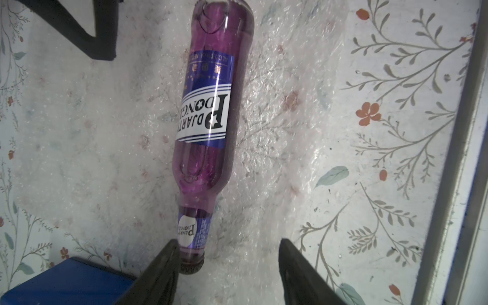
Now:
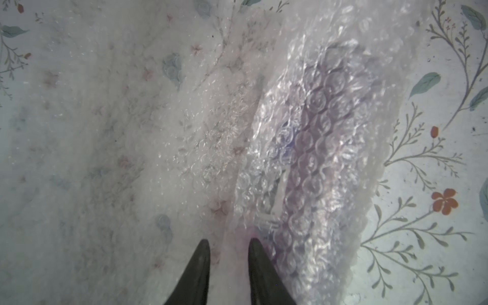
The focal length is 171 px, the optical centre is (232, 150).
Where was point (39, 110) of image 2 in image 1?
[38, 101]
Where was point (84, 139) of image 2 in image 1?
[63, 112]
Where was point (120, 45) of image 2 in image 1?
[73, 45]
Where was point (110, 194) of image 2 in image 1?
[81, 143]
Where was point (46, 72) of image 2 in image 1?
[38, 75]
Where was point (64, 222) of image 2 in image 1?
[60, 167]
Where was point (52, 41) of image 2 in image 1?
[38, 54]
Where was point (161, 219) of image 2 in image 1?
[109, 153]
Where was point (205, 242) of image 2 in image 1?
on the gripper
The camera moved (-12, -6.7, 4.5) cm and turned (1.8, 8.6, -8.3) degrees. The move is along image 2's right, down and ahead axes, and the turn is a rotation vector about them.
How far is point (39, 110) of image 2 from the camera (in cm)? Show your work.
In image 1: (38, 101)
Lens distortion: small
Without the rotation = (38, 101) rotated by (-1.8, -8.6, 8.3) degrees = (-18, 62)
Parallax in x = -18 − 39 = -57 px
Pixels from centre = -18 − 232 = -250 px
Depth = (focal length × move right − pixels from centre × move ahead) ÷ parallax = (171 × (-12) − (-250) × 4.5) ÷ (-57) = (-2052 − (-1125)) ÷ (-57) = -927 ÷ (-57) = 16.3 cm
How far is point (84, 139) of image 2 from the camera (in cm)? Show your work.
In image 1: (63, 112)
Lens distortion: small
Without the rotation = (63, 112) rotated by (-1.8, -8.6, 8.3) degrees = (14, 81)
Parallax in x = 14 − 84 = -70 px
Pixels from centre = 14 − 232 = -218 px
Depth = (focal length × move right − pixels from centre × move ahead) ÷ parallax = (171 × (-12) − (-218) × 4.5) ÷ (-70) = (-2052 − (-981)) ÷ (-70) = -1071 ÷ (-70) = 15.3 cm
